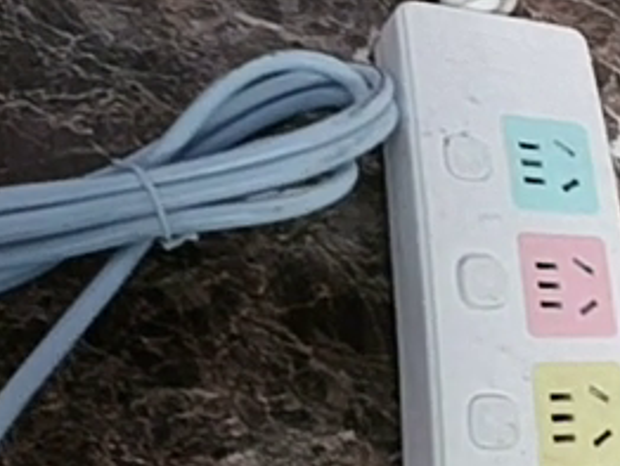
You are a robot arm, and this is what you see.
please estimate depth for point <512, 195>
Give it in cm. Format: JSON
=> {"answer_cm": 25.5}
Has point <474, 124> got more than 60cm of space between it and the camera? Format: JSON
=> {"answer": false}
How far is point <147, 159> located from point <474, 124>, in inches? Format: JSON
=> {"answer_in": 4.2}
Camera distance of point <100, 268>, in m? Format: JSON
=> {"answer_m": 0.244}
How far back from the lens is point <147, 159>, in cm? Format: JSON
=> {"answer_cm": 23.5}
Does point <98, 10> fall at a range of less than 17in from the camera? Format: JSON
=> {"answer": true}
